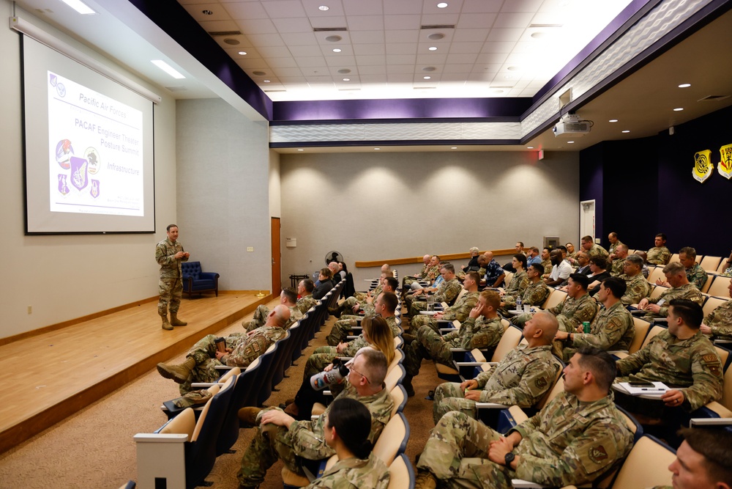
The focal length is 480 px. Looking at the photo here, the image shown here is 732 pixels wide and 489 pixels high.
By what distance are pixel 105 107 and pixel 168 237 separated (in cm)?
296

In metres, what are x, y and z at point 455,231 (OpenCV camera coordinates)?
(2.39, -0.35, 12.73)

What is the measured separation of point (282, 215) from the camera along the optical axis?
1278 cm

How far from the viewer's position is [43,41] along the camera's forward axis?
7.02 meters

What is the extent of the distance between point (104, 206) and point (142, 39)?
2941 mm

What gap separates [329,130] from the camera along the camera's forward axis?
457 inches

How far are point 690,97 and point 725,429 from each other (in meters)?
6.71

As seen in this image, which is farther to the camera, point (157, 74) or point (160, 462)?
point (157, 74)

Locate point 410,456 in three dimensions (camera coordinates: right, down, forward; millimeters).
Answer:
(327, 1560, 3527)

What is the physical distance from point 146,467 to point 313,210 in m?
10.5

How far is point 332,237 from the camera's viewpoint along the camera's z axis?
502 inches

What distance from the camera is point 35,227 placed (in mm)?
7008

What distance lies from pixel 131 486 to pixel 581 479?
1840 millimetres

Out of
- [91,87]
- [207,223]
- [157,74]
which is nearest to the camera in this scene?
[91,87]

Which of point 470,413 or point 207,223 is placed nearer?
point 470,413

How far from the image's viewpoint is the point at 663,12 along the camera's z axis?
5195 mm

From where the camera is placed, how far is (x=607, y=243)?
11352mm

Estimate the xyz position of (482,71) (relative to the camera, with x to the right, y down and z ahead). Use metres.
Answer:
(2.35, -3.49, 9.67)

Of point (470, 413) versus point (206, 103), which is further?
point (206, 103)

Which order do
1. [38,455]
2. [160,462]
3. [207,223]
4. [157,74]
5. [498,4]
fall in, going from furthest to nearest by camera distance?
[207,223] → [157,74] → [498,4] → [38,455] → [160,462]

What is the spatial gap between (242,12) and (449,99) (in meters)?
6.42

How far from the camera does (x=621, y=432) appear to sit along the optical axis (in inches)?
83.8

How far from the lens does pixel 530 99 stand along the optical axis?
469 inches
